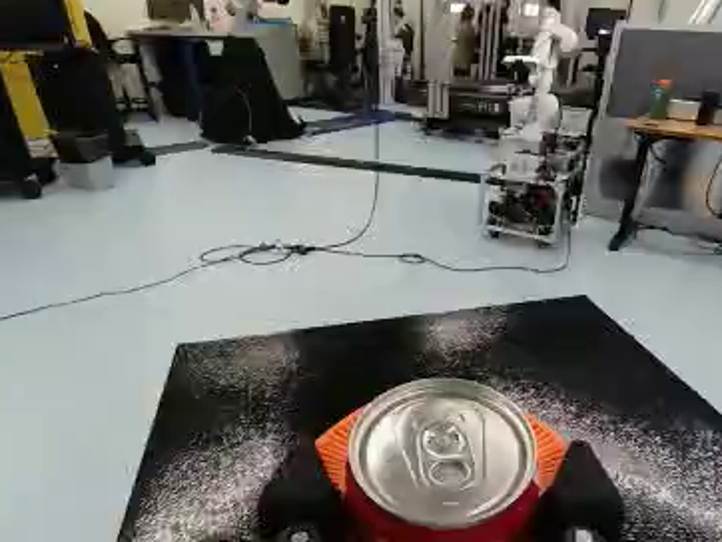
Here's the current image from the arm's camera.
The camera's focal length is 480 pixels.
Prompt: What's the camera's distance to pixel (x=577, y=266)?
Response: 2.62 m

Prompt: between pixel (x=102, y=419) and pixel (x=547, y=287) which is further from camera
Response: pixel (x=547, y=287)

Prompt: Depth-wise, pixel (x=10, y=319) or pixel (x=525, y=509): which comes first?
Response: pixel (x=525, y=509)

Prompt: What is the true 3D distance from pixel (x=224, y=313) to pixel (x=577, y=266)?
Response: 1.88 m

Prompt: Estimate the camera's range to pixel (x=224, y=313).
Response: 2.27 m

Prompt: Please tell me the depth of pixel (x=675, y=10) as seen from the camera.
Response: 6.55 m

